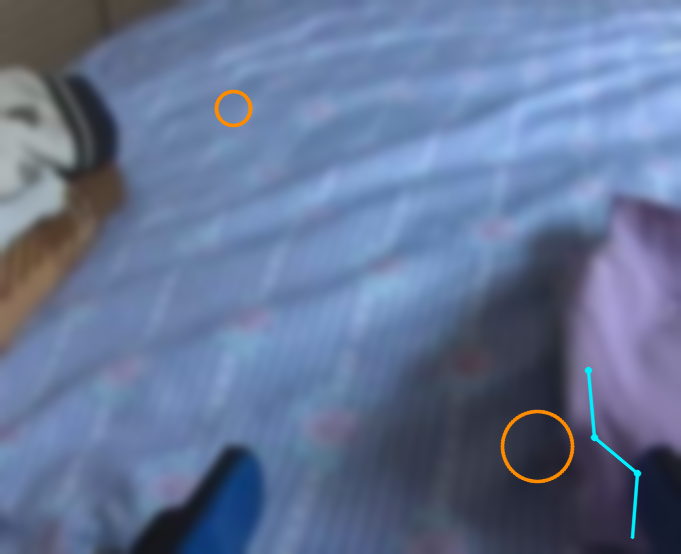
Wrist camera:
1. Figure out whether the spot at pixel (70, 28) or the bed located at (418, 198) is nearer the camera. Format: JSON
{"estimate": "bed located at (418, 198)"}
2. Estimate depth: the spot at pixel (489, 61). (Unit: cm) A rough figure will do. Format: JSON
{"estimate_cm": 48}
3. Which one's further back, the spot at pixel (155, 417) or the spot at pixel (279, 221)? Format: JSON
{"estimate": "spot at pixel (279, 221)"}
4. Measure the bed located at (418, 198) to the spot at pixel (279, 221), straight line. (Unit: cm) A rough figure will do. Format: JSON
{"estimate_cm": 8}
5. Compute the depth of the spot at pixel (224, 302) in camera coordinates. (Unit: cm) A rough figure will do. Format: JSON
{"estimate_cm": 27}
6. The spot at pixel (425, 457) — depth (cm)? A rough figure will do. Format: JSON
{"estimate_cm": 21}
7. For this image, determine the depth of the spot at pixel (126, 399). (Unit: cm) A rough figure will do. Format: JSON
{"estimate_cm": 24}
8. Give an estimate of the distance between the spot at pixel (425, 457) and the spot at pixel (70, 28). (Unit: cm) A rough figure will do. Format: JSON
{"estimate_cm": 146}
